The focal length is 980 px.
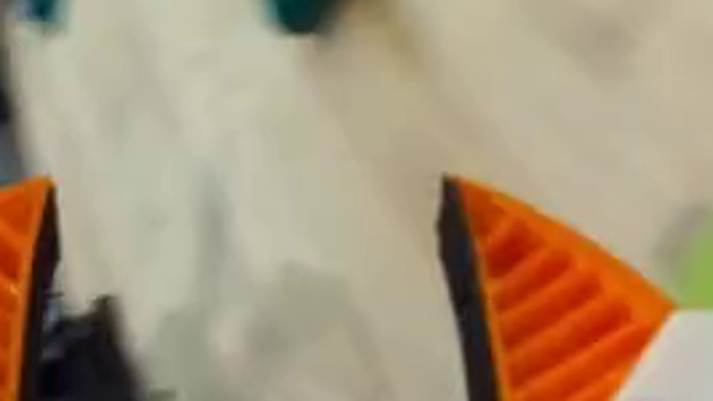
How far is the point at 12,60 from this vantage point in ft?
3.101

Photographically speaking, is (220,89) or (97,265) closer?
(220,89)

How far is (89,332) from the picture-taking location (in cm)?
64.5

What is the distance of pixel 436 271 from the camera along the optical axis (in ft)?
1.175

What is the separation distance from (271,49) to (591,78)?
0.210 meters

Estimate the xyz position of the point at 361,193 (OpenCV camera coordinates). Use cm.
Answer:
(0.1, -0.3, 40.2)

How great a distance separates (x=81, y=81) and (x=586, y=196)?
0.534m

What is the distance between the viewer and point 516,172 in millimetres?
327

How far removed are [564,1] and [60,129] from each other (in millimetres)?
556

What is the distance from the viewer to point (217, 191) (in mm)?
518

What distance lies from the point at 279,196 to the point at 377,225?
0.083 m

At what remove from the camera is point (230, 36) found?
51.7 cm

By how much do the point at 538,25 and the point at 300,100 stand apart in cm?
15.2

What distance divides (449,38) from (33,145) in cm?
58.6

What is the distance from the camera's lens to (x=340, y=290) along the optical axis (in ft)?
1.346

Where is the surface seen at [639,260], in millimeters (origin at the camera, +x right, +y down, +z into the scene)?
(78, 17, 284)

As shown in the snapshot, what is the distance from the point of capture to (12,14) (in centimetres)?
95.6

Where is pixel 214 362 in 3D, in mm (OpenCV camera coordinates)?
(-74, 84, 504)

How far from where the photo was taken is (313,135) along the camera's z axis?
43.8cm
